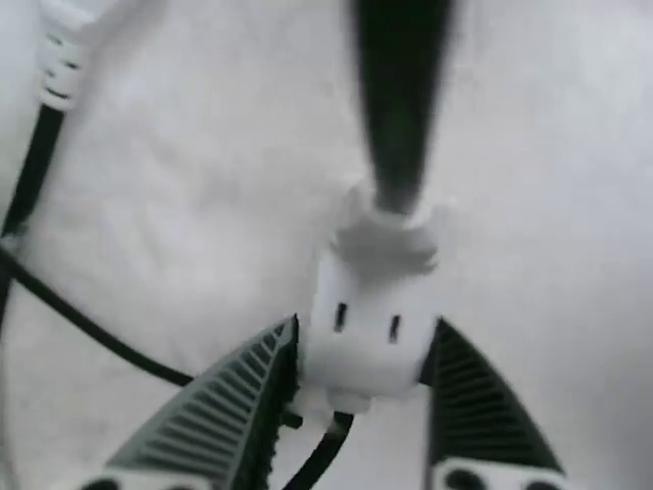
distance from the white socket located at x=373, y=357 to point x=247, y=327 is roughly 1.5 inches
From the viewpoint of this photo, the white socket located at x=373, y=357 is 4.3 inches away.
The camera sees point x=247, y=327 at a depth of 5.1 inches.
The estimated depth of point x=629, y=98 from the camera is 4.2 inches.
